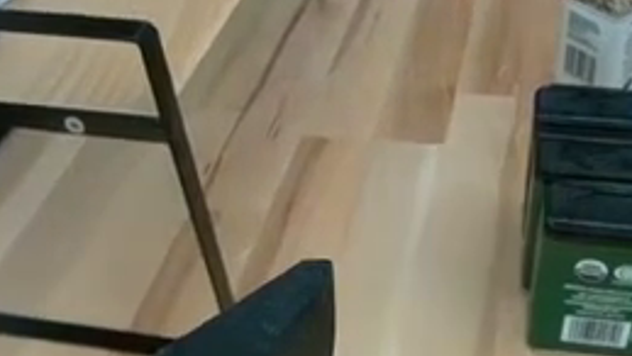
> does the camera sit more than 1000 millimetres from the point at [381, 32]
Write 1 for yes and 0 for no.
0
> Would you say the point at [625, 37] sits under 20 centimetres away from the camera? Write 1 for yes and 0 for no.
0
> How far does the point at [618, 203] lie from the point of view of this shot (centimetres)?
It's 30.8 centimetres away.
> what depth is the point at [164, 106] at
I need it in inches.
10.6 inches from the camera.
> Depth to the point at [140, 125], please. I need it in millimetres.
About 278 millimetres.
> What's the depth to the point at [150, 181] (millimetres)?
That's 474 millimetres.
